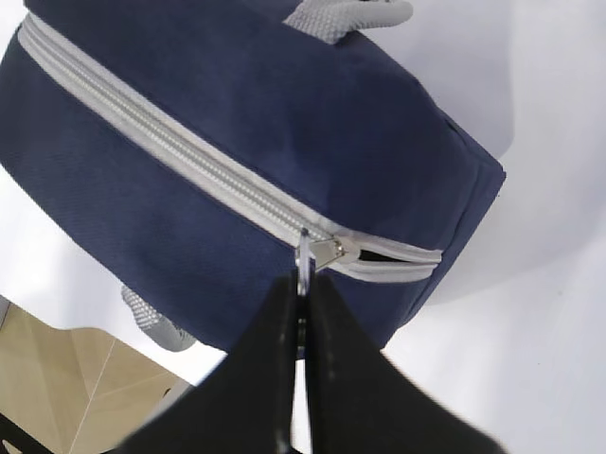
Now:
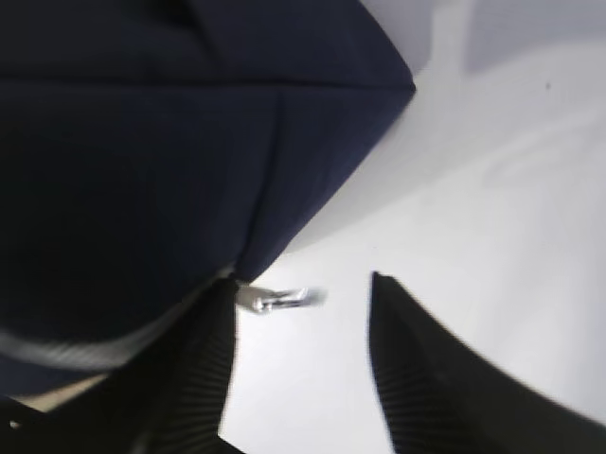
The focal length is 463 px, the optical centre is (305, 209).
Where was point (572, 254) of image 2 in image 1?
[513, 286]
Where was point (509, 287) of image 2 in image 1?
[477, 304]
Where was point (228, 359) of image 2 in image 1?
on the gripper
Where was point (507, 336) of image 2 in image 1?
[473, 336]
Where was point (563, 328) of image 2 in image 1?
[507, 332]
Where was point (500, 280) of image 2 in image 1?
[472, 300]
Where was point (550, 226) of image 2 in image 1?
[502, 269]
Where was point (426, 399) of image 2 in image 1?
on the gripper
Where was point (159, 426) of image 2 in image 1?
on the gripper
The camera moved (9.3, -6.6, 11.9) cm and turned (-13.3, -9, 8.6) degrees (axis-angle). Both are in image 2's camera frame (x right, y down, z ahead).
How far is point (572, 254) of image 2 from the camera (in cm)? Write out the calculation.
Match in image 1: (513, 286)
Lens distortion: small
Without the rotation = (513, 286) rotated by (13.3, 9, -8.6) degrees = (609, 139)
Disparity in y = 139 - 254 = -115 px
Pixels from centre = 139 - 209 = -70 px
Depth = (focal length * move down - pixels from centre * move ahead) / disparity = (463 * (-6.6) - (-70) * 11.9) / (-115) = (-3055.8 - (-833)) / (-115) = -2222.8 / (-115) = 19.3 cm
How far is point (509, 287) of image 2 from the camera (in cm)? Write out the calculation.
Match in image 1: (477, 304)
Lens distortion: small
Without the rotation = (477, 304) rotated by (13.3, 9, -8.6) degrees = (568, 164)
Disparity in y = 164 - 287 = -123 px
Pixels from centre = 164 - 209 = -45 px
Depth = (focal length * move down - pixels from centre * move ahead) / disparity = (463 * (-6.6) - (-45) * 11.9) / (-123) = (-3055.8 - (-535.5)) / (-123) = -2520.3 / (-123) = 20.5 cm
